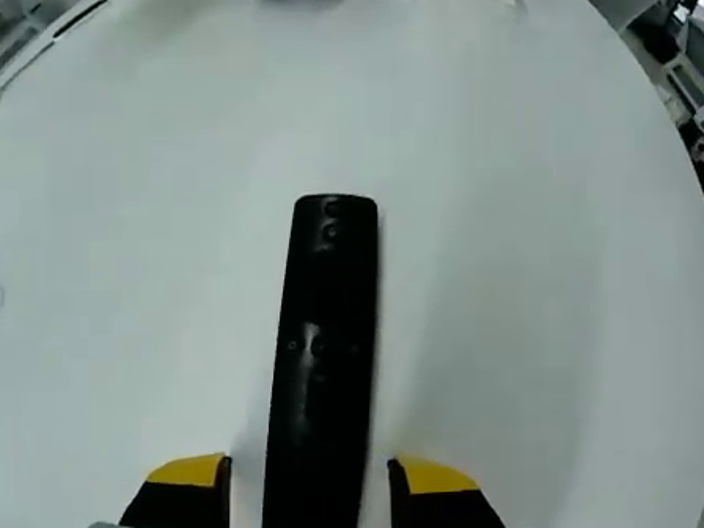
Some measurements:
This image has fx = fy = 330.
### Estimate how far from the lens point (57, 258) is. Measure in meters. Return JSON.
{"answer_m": 0.144}

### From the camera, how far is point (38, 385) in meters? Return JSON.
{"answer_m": 0.115}

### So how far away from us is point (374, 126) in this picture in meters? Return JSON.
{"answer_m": 0.177}

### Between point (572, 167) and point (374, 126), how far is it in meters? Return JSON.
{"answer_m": 0.132}

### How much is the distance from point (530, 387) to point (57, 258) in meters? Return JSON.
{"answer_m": 0.269}

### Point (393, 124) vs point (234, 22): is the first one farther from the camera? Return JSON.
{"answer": false}

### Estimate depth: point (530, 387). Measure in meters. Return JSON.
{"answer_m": 0.128}

